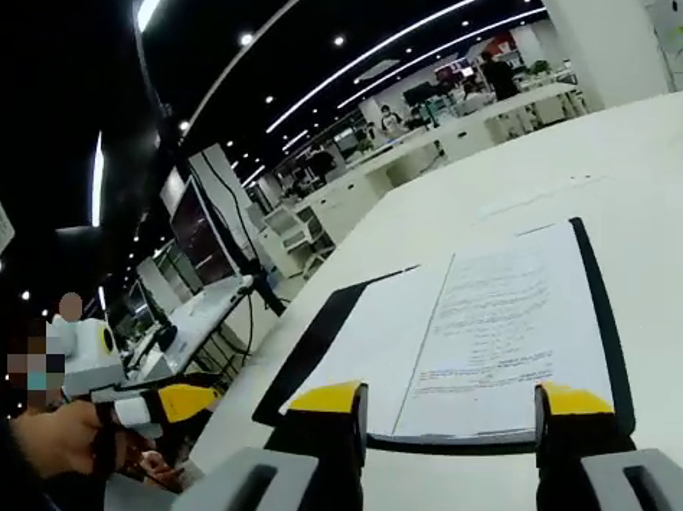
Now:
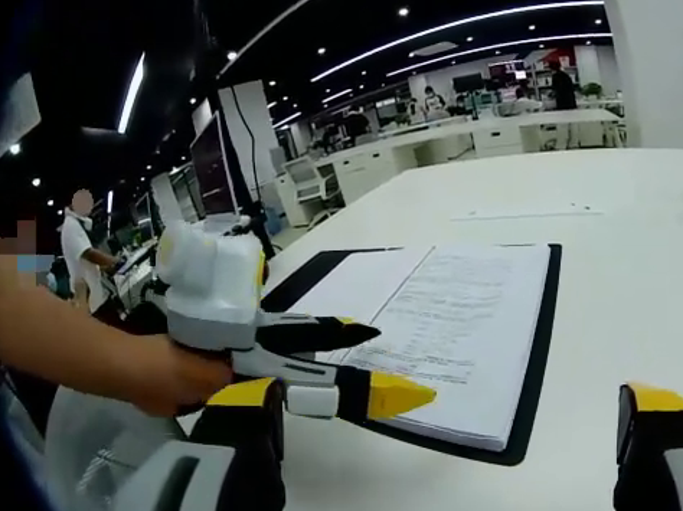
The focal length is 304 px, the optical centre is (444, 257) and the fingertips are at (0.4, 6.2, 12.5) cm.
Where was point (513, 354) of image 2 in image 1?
[586, 329]
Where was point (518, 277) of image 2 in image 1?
[553, 258]
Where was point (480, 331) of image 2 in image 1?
[542, 320]
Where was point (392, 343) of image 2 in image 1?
[455, 360]
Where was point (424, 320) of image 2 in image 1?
[479, 327]
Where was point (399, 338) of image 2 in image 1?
[461, 353]
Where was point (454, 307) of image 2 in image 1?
[504, 305]
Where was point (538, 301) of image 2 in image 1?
[584, 274]
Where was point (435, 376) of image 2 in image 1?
[516, 378]
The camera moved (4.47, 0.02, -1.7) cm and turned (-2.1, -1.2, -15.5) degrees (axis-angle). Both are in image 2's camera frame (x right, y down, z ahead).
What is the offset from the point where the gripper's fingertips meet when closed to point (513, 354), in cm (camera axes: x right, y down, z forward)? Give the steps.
Same point in image 1: (586, 329)
Lens distortion: too large to triangulate
Depth by eye ≈ 25.2 cm
Right of the camera ≈ 6.0 cm
Down from the camera ≈ 8.5 cm
Offset = (right, down, depth) - fingertips = (6.0, 8.5, 25.2) - (0.4, 6.2, 12.5) = (5.6, 2.3, 12.7) cm
Between the fingers? no
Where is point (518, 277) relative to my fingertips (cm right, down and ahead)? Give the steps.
Same point in image 1: (553, 258)
Lens distortion: too large to triangulate
Depth by eye ≈ 36.0 cm
Right of the camera = (x - centre x) × depth / focal length = (518 - 444) × 36.0 / 304 = 8.8 cm
Down from the camera = (y - centre y) × depth / focal length = (277 - 257) × 36.0 / 304 = 2.4 cm
Offset = (right, down, depth) - fingertips = (8.8, 2.4, 36.0) - (0.4, 6.2, 12.5) = (8.4, -3.8, 23.5) cm
Between the fingers? no
